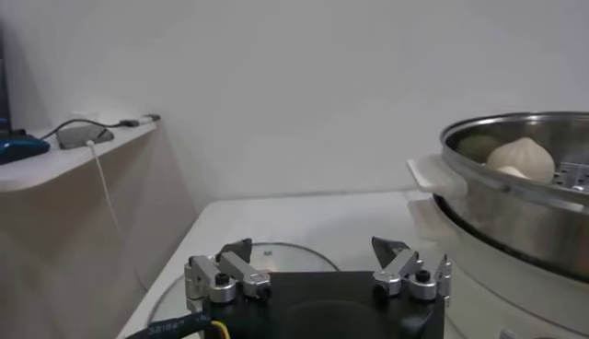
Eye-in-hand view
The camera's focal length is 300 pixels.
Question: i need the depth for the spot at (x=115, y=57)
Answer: Approximately 65.1 centimetres.

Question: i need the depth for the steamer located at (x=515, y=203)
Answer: Approximately 24.8 centimetres.

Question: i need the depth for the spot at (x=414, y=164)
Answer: Approximately 35.3 centimetres.

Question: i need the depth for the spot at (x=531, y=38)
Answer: Approximately 58.8 centimetres.

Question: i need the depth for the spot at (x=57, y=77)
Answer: Approximately 67.5 centimetres.

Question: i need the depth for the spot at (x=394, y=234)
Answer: Approximately 56.0 centimetres.

